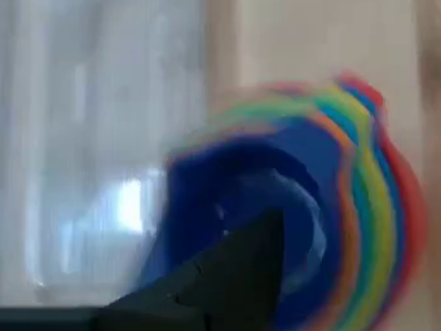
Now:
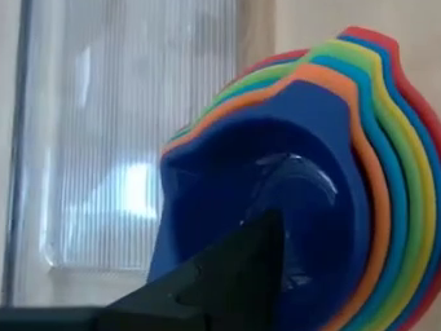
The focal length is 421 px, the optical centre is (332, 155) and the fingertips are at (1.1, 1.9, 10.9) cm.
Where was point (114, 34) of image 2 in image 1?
[98, 59]
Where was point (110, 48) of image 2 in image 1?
[94, 72]
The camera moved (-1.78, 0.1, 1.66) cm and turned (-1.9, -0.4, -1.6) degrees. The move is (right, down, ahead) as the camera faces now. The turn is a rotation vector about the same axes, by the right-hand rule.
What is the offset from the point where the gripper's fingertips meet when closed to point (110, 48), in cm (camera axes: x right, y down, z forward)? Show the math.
Match in image 1: (94, 72)
Lens distortion: small, but there's too little parallax to triangulate reliably
Estimated depth ~ 22.9 cm
Right of the camera = (x - centre x) * depth / focal length = (110 - 332) * 22.9 / 421 = -12.1 cm
Down from the camera = (y - centre y) * depth / focal length = (48 - 155) * 22.9 / 421 = -5.8 cm
From the fingertips = (right, down, depth) - fingertips = (-12.1, -5.8, 22.9) - (1.1, 1.9, 10.9) = (-13.2, -7.7, 12.0) cm
Would closing now pinch that exact spot? no
